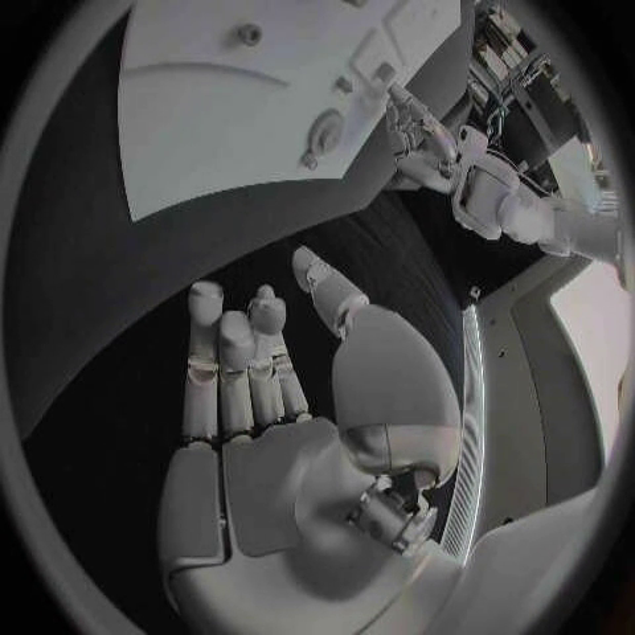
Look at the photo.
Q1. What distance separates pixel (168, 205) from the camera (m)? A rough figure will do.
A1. 0.13m from the camera.

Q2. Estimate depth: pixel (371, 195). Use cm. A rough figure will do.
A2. Pixel (371, 195) sits about 65cm away.

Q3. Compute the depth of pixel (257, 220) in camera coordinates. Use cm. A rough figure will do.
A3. The camera is 28cm from pixel (257, 220).

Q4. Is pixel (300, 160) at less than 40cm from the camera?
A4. Yes.

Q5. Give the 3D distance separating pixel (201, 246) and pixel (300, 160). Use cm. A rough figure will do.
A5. About 18cm.

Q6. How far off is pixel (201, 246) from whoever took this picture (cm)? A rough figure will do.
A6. Around 22cm.

